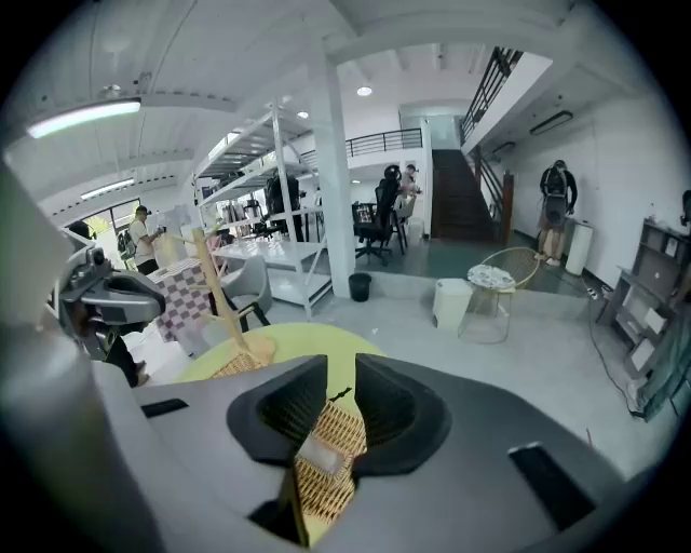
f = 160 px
Input: Depth to the spot at (428,202), please. [meters]
Output: 2.67
Input: does the camera sit more than 0.77 m from the spot at (327,161)
Return a boolean.
Output: True
Input: Which is the more distant of the spot at (490,273) and the spot at (323,334)?
Output: spot at (490,273)
Input: How far is it from the spot at (292,273) over to the spot at (327,161) (meters)?
Output: 1.52
Input: Measure how far the spot at (209,368) and the spot at (428,202) are from each other. [meters]
Output: 3.41
Input: Give the depth of the spot at (209,368) relative to the camera. [meters]
Output: 0.33
Input: Say the depth of the spot at (292,273). [meters]
Output: 2.27
